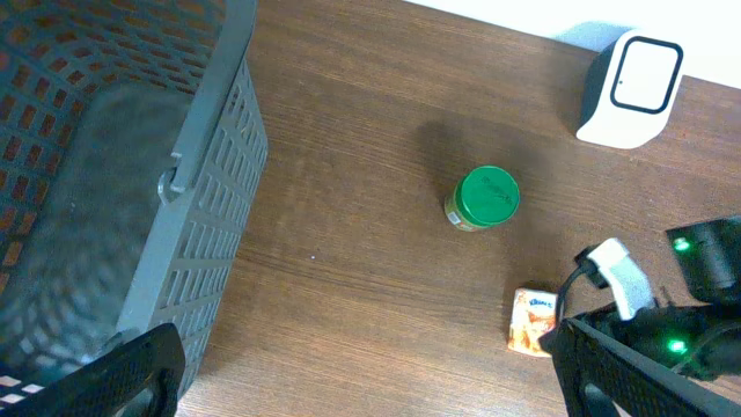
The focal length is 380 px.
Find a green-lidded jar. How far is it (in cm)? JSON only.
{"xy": [482, 203], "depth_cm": 42.0}
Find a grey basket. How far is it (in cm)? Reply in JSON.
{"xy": [134, 143], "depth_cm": 48.4}
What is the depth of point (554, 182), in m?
0.518
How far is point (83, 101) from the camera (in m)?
0.473
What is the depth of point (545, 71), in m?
0.545
